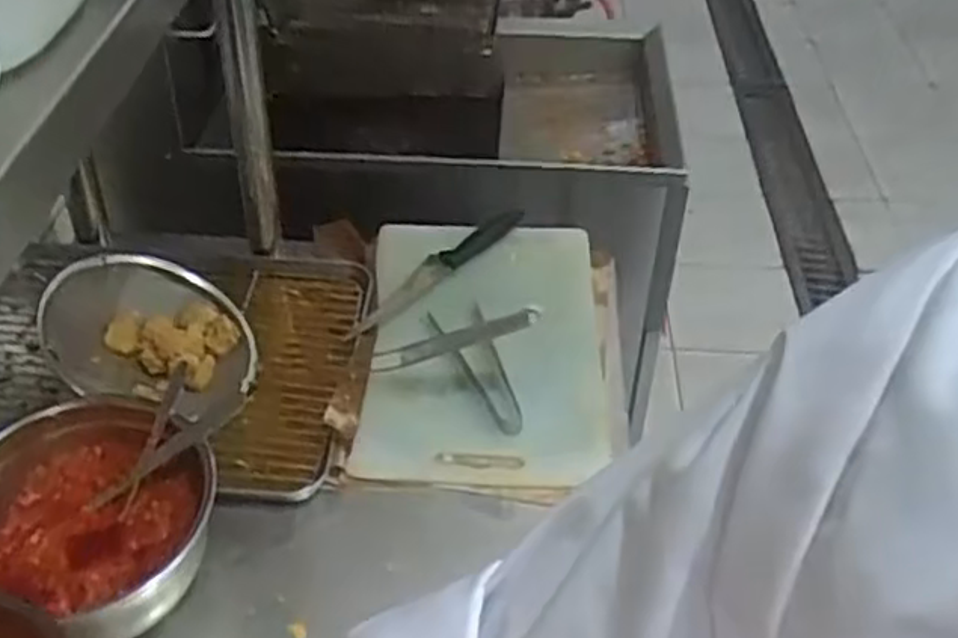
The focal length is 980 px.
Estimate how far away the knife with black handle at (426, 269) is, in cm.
100.4
